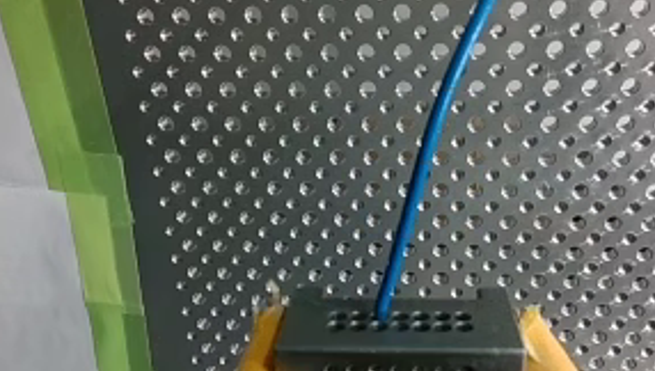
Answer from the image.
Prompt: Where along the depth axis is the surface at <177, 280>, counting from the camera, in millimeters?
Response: roughly 460 mm

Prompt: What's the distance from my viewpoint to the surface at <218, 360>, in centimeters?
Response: roughly 48.1 cm

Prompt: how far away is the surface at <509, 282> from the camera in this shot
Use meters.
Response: roughly 0.418 m

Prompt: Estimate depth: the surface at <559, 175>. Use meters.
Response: roughly 0.386 m

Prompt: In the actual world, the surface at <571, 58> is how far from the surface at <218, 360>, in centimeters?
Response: roughly 30.3 cm

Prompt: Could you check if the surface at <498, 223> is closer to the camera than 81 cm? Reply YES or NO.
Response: YES

